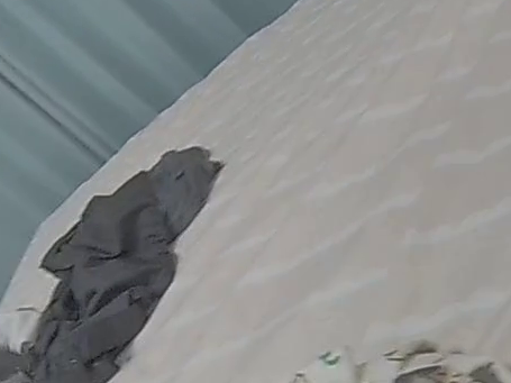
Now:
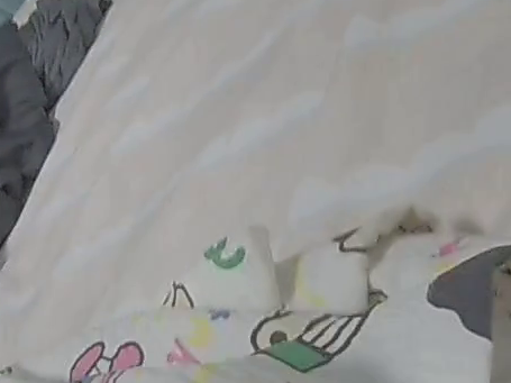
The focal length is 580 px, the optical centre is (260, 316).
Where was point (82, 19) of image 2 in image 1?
[199, 177]
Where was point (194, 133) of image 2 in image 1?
[300, 283]
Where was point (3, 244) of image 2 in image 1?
[132, 341]
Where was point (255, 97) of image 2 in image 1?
[343, 266]
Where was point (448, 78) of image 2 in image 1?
[457, 271]
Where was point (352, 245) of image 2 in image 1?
[394, 357]
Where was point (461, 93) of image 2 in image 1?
[462, 280]
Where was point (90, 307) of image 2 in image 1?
out of view
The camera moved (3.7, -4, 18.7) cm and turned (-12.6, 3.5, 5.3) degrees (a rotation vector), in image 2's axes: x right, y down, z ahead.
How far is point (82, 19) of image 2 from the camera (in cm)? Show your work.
Match in image 1: (199, 177)
Lens distortion: too large to triangulate
Depth ≈ 64.2 cm
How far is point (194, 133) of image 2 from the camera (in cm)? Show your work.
Match in image 1: (300, 283)
Lens distortion: too large to triangulate
Depth ≈ 34.5 cm
